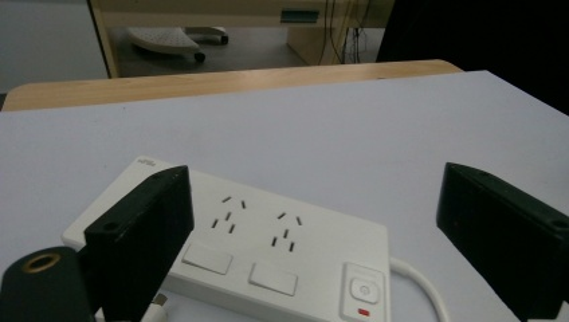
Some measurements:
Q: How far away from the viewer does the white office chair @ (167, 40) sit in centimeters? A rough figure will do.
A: about 162 centimetres
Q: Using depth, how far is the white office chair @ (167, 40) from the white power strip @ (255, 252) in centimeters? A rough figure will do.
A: about 172 centimetres
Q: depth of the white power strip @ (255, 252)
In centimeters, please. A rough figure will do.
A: about 19 centimetres
